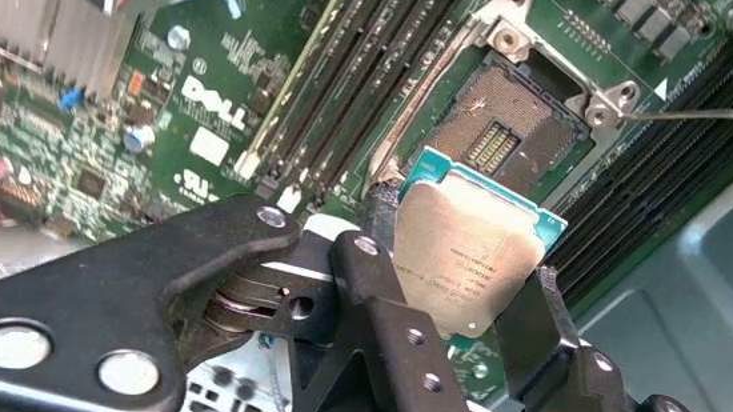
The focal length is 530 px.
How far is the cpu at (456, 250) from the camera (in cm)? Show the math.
Actual size ≈ 4.1 cm
Edges: (396, 216), (522, 287)
Size in pixels = √((522 - 396)² + (287 - 216)²) = 145 px
Distance from the camera = focal length × actual size / size in pixels = 530 × 4.1 / 145 = 15.0 cm
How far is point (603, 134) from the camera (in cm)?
20.9
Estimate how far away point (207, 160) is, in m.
0.22
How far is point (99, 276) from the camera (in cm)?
7.0
